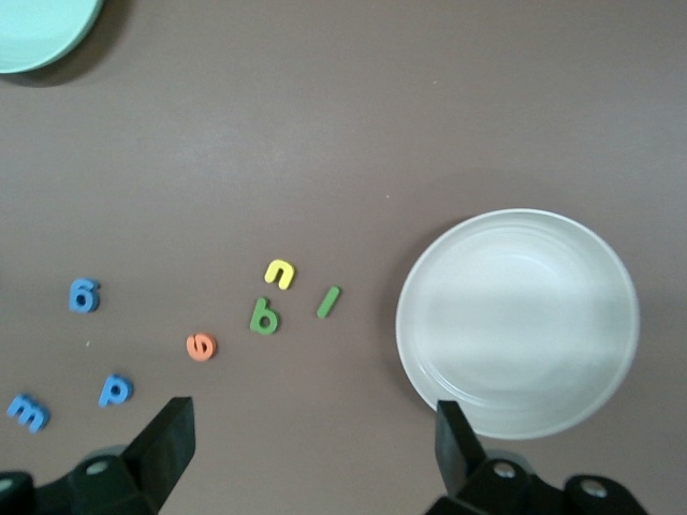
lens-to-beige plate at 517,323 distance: 14.5 inches
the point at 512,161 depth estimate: 14.2 inches
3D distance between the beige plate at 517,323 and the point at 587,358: 2.6 inches
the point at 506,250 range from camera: 14.3 inches
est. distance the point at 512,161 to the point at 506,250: 3.1 inches
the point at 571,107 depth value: 13.9 inches
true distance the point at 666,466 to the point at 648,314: 5.5 inches
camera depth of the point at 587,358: 14.3 inches
